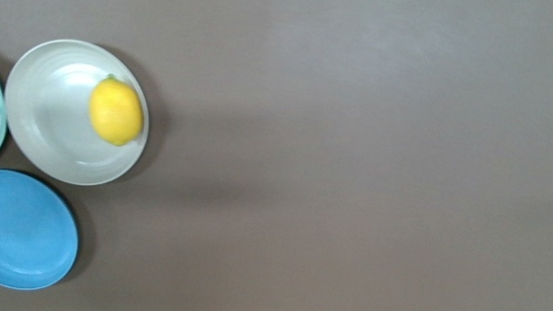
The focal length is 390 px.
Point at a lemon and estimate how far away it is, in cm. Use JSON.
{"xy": [115, 103], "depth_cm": 48.0}
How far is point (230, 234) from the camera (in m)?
0.588
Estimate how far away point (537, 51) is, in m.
0.496
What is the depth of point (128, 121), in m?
0.489
